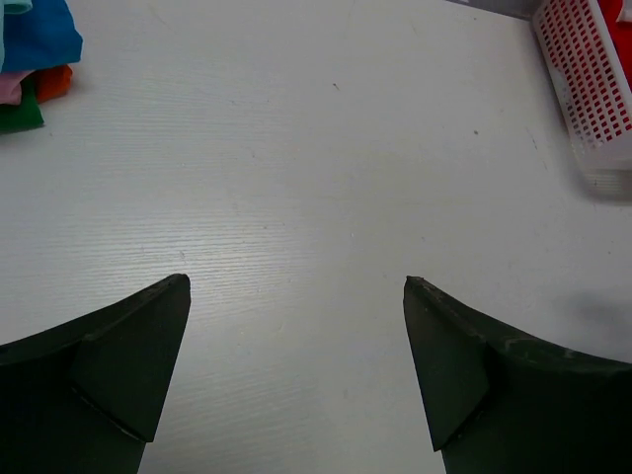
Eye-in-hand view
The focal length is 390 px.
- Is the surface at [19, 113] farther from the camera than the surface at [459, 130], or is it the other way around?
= surface at [459, 130]
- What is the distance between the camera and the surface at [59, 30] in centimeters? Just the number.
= 28.3
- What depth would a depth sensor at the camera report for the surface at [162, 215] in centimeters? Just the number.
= 33.3
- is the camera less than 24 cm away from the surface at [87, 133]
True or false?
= false
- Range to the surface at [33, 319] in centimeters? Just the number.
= 27.9
